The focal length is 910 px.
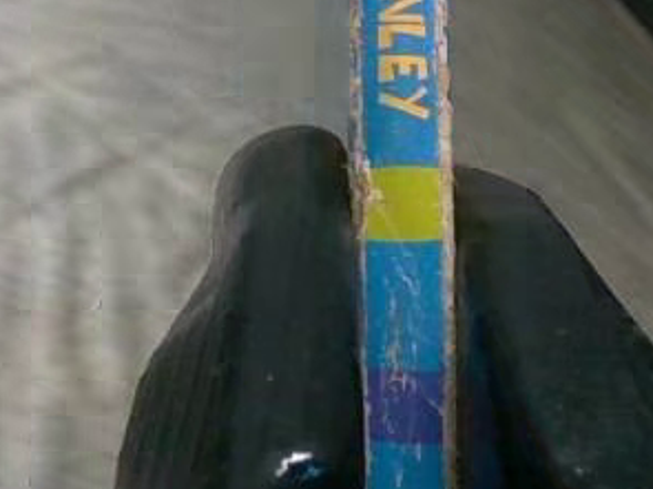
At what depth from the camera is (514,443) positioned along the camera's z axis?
0.062 metres

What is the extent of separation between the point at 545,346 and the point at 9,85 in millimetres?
640

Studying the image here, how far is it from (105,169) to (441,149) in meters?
0.584

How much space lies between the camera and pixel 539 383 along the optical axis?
63 mm

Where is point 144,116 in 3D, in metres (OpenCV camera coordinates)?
(-0.140, -0.100, 0.692)

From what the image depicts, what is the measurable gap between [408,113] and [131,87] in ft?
2.181

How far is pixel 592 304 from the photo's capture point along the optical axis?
69 millimetres

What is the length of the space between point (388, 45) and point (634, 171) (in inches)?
41.36

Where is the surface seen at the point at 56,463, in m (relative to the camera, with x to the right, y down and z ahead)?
(-0.136, 0.109, 0.472)

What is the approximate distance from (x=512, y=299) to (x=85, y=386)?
47.1cm

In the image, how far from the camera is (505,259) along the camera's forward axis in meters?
0.072

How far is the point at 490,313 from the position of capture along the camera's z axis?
68 millimetres

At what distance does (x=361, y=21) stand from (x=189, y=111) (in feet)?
2.178

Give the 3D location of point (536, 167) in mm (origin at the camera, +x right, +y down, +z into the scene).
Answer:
(221, -83, 944)

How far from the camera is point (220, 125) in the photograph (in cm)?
73.2

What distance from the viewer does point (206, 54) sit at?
0.792 metres

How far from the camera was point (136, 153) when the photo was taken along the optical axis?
66.0 centimetres

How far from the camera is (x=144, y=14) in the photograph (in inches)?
31.08
